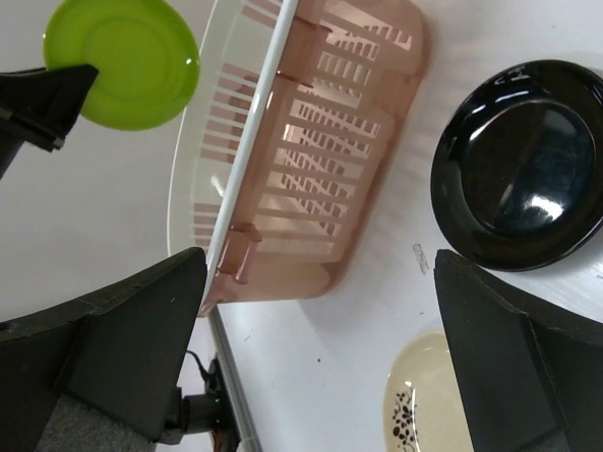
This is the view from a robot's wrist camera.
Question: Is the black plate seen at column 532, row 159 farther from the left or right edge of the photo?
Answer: Left.

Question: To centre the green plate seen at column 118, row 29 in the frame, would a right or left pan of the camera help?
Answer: Left.

